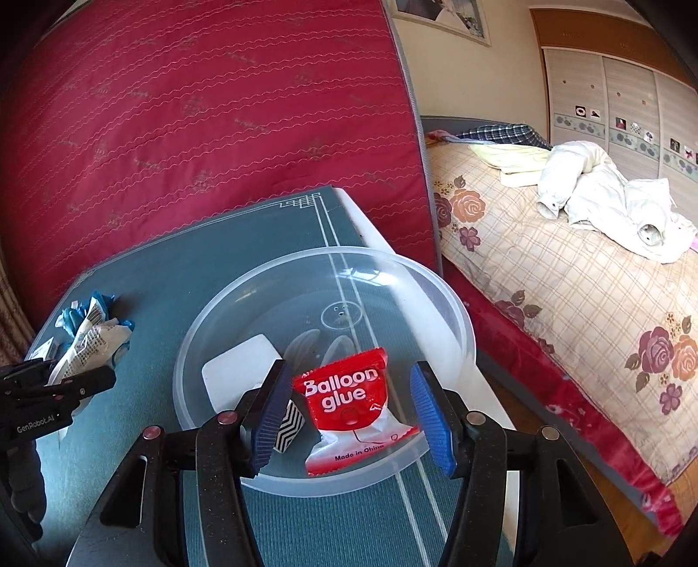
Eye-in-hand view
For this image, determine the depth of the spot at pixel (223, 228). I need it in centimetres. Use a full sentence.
The distance between the lens and the spot at pixel (223, 228) is 46.8 centimetres.
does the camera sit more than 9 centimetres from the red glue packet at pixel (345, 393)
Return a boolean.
true
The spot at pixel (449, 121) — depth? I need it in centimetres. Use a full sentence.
In this image, the depth of the spot at pixel (449, 121) is roughly 135.2 centimetres.
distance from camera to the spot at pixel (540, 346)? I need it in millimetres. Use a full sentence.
The distance from the camera to the spot at pixel (540, 346) is 630 millimetres.
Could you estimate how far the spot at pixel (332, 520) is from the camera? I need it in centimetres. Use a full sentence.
The spot at pixel (332, 520) appears at a camera distance of 11.4 centimetres.
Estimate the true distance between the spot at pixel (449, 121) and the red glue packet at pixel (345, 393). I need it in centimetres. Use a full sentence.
The 3D distance between the spot at pixel (449, 121) and the red glue packet at pixel (345, 393) comes to 178.9 centimetres.
